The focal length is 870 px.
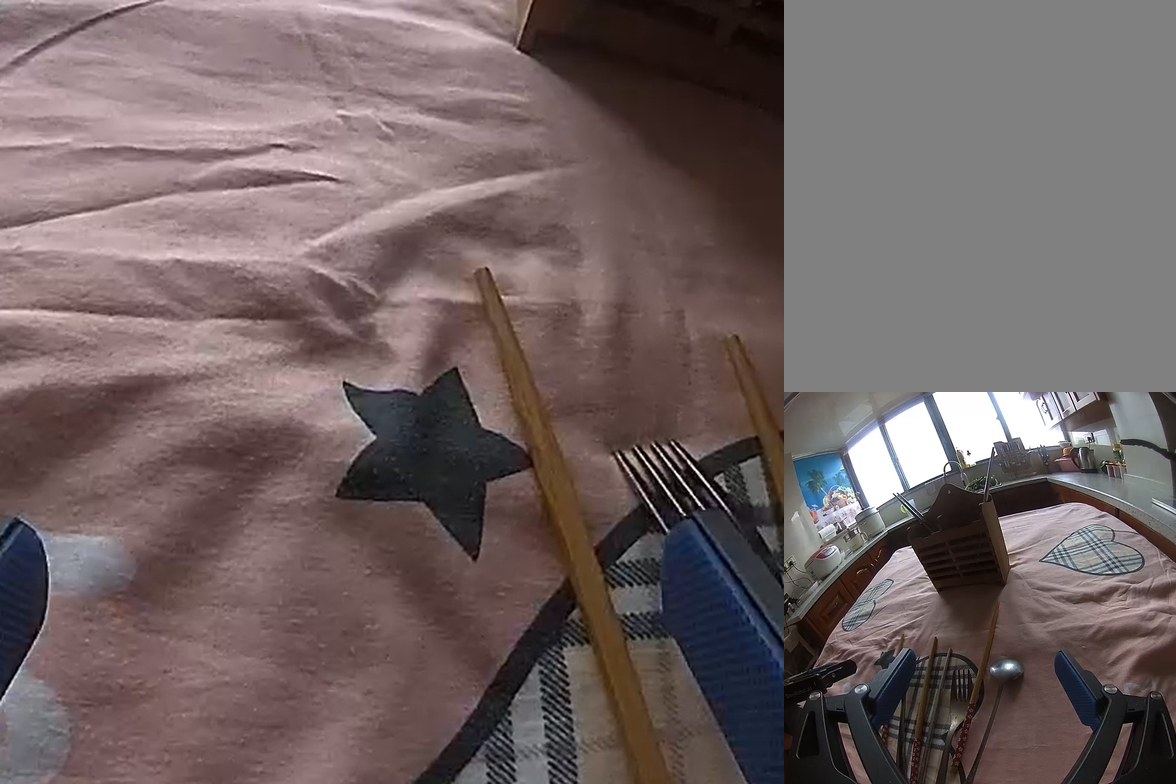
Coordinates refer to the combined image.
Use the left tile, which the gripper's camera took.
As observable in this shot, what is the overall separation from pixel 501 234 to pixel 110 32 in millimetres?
130

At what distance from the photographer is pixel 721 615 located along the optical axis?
100 millimetres

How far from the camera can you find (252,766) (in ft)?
0.466

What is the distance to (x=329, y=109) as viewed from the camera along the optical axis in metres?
0.237

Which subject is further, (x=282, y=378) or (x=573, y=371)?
(x=573, y=371)

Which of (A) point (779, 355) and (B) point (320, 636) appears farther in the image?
(A) point (779, 355)

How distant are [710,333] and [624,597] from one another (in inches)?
3.24

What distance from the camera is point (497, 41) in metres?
0.278

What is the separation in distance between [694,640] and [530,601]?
0.067 meters

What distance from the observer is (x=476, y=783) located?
0.152 metres

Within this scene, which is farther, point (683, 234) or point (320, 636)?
point (683, 234)

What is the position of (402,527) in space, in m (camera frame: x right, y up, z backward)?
(0.002, -0.027, -0.173)

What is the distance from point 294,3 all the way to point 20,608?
0.720 ft

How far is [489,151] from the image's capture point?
0.244 metres

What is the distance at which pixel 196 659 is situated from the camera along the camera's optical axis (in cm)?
15.0

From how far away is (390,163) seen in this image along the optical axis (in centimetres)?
23.1

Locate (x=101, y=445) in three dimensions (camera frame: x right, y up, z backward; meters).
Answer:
(-0.057, -0.011, -0.165)
